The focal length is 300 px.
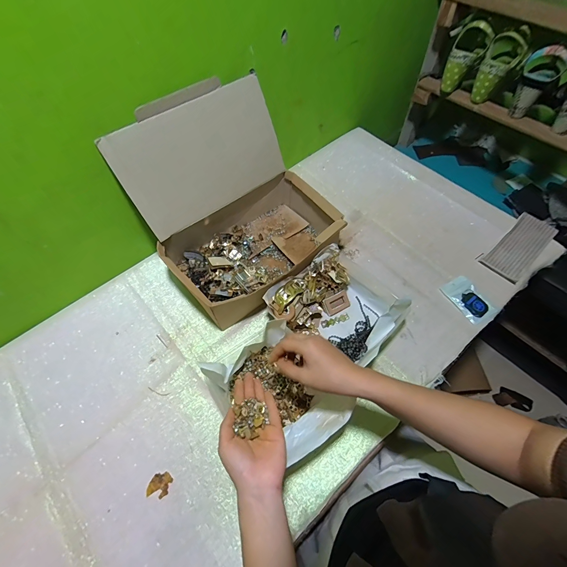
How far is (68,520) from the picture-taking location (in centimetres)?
45.4

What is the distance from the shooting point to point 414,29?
810 mm

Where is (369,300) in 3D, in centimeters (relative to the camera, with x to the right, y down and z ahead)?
(17.6, 3.5, 61.6)

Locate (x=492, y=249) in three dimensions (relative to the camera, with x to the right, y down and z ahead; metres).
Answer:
(0.473, -0.076, 0.678)

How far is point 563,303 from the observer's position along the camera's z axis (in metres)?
0.74

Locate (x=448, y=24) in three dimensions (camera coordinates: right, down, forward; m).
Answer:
(0.401, -0.628, 0.726)

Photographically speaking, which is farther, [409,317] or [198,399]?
[409,317]

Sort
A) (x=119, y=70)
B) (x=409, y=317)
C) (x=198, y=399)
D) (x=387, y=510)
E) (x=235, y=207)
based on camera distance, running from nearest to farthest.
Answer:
(x=387, y=510), (x=119, y=70), (x=198, y=399), (x=409, y=317), (x=235, y=207)

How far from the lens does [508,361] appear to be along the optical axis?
4.028 ft

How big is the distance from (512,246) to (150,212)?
757mm

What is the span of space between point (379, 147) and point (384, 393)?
27.97 inches

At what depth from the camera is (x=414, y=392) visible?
358 mm

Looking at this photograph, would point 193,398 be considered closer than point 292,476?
No

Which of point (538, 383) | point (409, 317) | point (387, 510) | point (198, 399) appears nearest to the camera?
point (387, 510)

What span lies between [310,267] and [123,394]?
16.44 inches

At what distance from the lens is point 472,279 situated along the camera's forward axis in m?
0.64

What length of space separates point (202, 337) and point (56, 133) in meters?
0.40

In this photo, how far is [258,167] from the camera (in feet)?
2.09

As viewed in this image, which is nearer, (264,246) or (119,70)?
(119,70)

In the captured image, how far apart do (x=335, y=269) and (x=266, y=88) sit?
39.0 centimetres

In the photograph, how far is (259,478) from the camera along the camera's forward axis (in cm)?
34.6

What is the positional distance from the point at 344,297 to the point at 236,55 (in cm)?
49.0

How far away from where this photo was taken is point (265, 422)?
0.40 metres
